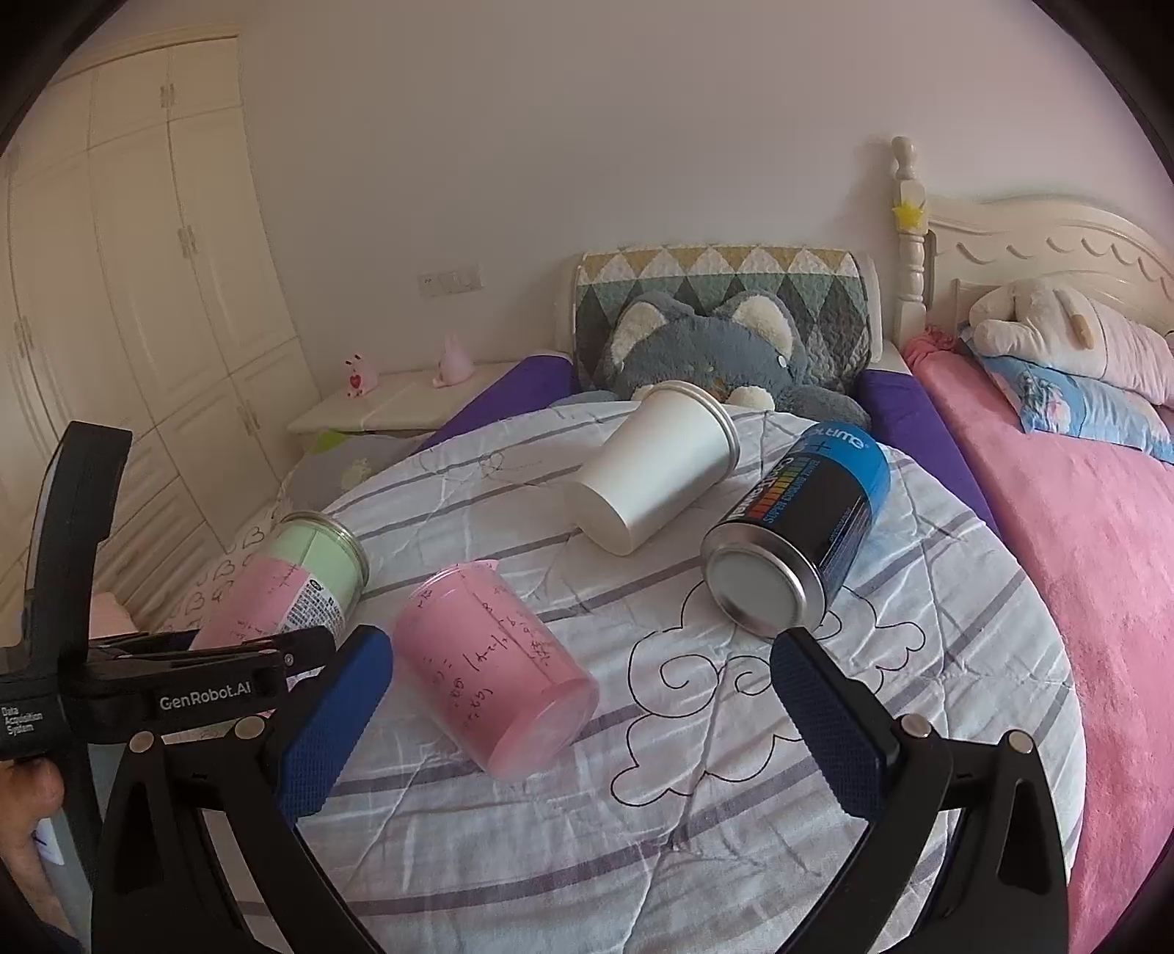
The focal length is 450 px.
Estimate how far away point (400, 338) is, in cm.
148.0
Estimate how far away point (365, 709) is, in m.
0.088
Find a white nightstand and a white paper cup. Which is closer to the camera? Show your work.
White nightstand: at (397, 404), depth ≈ 128.7 cm
White paper cup: at (654, 478), depth ≈ 23.7 cm
Depths: 23.7 < 128.7
Answer: white paper cup
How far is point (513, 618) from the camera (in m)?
0.161
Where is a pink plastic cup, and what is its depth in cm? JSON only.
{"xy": [492, 668], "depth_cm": 14.2}
